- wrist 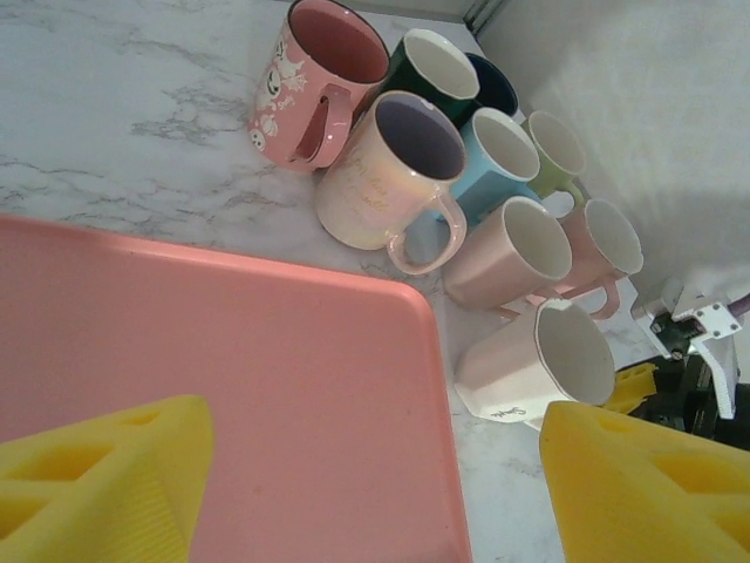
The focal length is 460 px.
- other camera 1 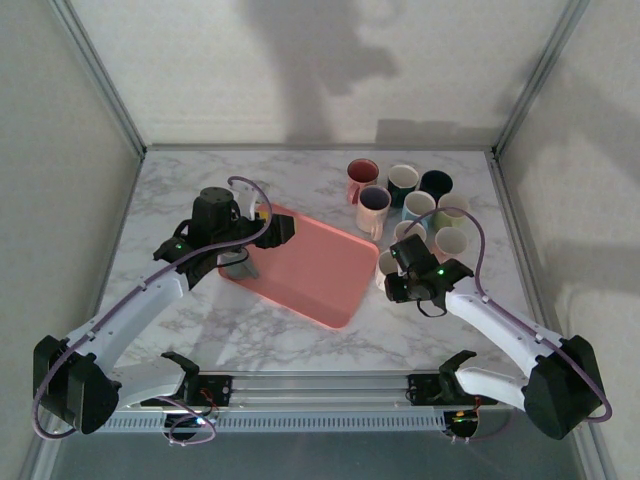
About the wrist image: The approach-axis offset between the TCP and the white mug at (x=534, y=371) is 18.2 centimetres.
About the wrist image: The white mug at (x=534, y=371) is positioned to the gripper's right.
